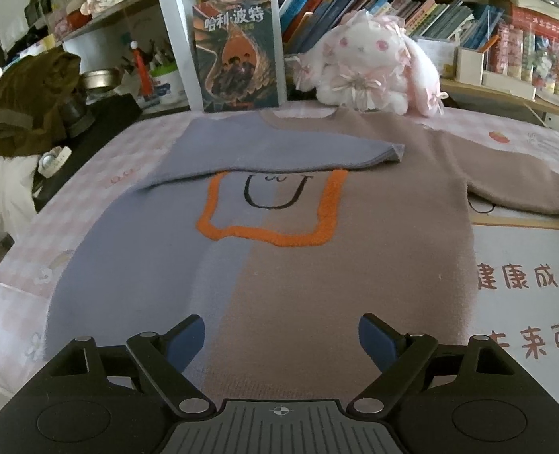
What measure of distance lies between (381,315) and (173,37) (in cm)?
59.0

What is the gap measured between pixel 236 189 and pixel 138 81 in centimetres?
62.5

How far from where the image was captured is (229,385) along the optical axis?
6.38 inches

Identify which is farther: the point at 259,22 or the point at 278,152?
the point at 259,22

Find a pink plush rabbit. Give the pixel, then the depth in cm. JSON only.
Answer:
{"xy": [369, 72], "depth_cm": 39.6}

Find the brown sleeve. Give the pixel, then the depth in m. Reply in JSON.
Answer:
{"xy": [520, 180], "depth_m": 0.273}

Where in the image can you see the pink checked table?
[23, 323]

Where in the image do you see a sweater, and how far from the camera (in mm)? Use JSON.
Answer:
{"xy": [282, 275], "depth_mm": 221}

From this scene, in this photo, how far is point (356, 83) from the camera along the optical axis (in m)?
0.42

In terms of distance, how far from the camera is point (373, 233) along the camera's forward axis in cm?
23.7

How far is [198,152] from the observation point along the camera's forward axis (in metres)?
0.38

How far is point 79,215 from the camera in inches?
14.10

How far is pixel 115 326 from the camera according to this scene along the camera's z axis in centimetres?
20.4

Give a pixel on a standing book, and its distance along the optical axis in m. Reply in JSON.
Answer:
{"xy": [238, 56], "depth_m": 0.463}

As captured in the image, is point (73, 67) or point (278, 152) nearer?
point (278, 152)

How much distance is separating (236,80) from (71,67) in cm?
42.5

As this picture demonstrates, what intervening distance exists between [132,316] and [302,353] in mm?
138

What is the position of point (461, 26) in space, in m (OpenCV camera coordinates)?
(0.351, -0.401, 0.402)

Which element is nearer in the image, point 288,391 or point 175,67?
point 288,391

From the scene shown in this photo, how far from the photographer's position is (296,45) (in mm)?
518

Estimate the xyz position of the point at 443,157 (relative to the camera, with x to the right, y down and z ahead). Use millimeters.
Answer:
(194, -86, 310)

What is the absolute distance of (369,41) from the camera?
1.204ft
